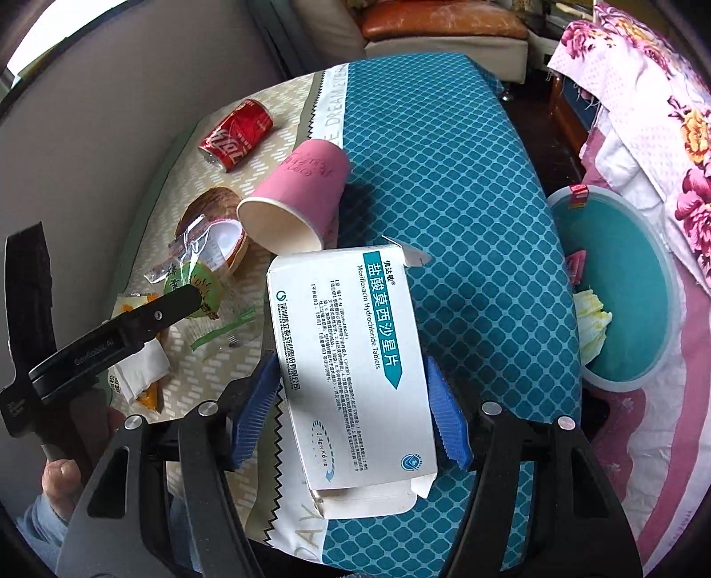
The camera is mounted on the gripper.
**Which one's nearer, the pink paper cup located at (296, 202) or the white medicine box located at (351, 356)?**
white medicine box

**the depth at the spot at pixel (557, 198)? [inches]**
8.8

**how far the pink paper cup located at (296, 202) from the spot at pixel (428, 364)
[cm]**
12.2

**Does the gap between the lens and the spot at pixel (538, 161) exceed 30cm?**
yes

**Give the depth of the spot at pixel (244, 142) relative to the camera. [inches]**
11.5

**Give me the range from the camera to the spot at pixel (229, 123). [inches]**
10.6

